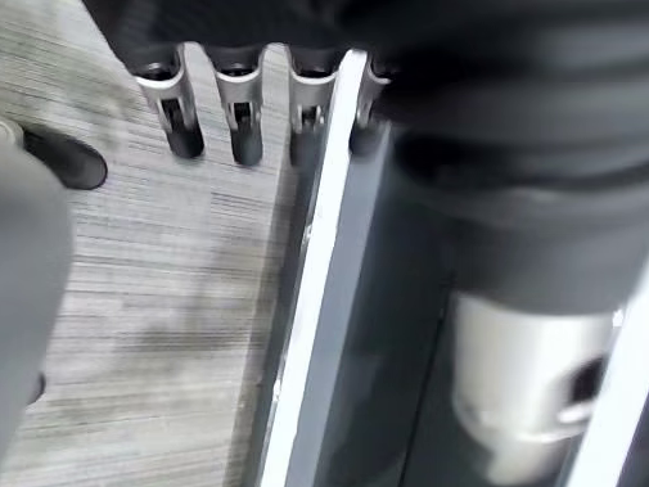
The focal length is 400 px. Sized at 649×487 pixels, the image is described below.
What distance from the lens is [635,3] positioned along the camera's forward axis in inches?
1.52

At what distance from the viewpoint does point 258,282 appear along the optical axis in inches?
27.55

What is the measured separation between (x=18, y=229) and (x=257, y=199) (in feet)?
1.777

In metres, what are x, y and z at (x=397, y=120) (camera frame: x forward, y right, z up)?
(0.075, 0.013, 0.023)

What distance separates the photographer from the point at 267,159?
0.659 meters

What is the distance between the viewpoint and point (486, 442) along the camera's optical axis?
0.157 metres

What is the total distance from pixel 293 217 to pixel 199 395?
0.350 meters

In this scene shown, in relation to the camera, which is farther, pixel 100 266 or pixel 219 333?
pixel 219 333

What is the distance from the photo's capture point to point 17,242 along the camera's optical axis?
0.409 feet

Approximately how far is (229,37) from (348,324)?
0.599 m

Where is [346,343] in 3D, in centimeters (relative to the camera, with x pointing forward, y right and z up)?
(65.4, 3.4, -16.3)

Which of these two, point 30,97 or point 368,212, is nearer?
point 30,97

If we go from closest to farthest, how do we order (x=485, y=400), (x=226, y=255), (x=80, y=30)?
(x=485, y=400), (x=80, y=30), (x=226, y=255)

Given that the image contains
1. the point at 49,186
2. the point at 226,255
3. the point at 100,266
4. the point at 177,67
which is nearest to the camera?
the point at 177,67

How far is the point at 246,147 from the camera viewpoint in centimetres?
16.0

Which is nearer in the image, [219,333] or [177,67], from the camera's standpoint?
[177,67]

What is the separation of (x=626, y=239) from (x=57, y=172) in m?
0.553

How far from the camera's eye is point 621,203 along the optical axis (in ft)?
0.248

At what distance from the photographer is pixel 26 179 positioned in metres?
0.159

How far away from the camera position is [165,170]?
57.3cm

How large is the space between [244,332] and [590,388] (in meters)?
0.616

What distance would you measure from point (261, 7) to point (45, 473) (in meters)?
0.748

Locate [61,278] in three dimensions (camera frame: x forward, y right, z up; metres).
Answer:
(0.158, -0.108, -0.014)
